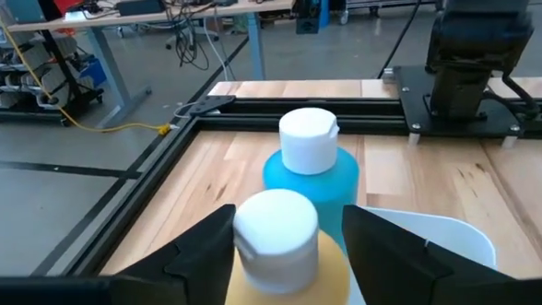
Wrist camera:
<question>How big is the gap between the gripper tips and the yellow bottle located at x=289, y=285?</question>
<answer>Around 24 mm, I'd say.</answer>
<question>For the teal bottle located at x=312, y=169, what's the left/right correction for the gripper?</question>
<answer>Roughly 12 mm to the right.</answer>
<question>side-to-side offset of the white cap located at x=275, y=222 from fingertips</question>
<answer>7 mm to the left, roughly.</answer>
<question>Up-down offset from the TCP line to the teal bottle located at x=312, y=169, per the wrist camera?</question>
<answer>Approximately 7 mm up.</answer>
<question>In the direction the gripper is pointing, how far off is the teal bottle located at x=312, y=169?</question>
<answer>Close to 35 mm.</answer>
